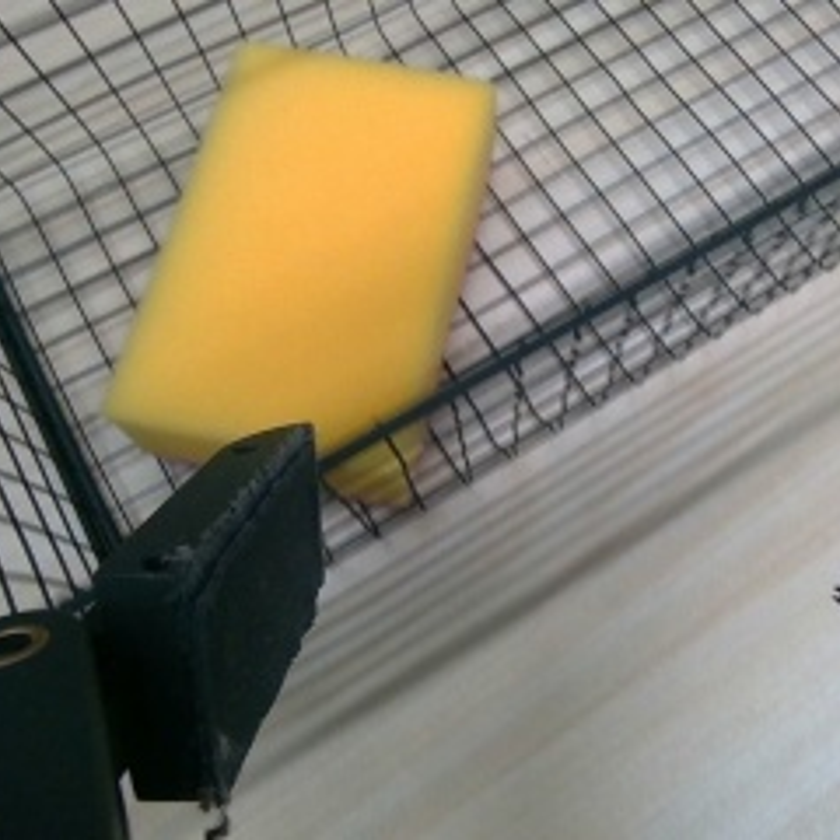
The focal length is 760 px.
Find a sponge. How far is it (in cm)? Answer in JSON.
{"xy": [295, 306], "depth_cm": 17.8}
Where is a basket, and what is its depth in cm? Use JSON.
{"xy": [729, 134], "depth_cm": 23.0}
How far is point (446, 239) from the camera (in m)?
0.184
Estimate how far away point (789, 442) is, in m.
0.204
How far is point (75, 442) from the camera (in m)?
0.200
